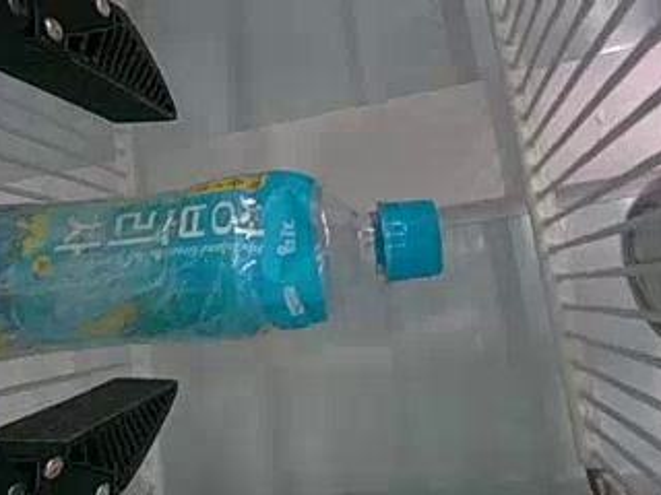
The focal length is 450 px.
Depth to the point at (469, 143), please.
I'd say 30.3 cm.
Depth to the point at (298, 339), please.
I'd say 32.9 cm.
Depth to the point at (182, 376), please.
I'd say 34.2 cm.
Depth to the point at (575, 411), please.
I'd say 26.2 cm.
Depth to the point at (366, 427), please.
I'd say 31.3 cm.
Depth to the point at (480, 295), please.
I'd say 30.9 cm.
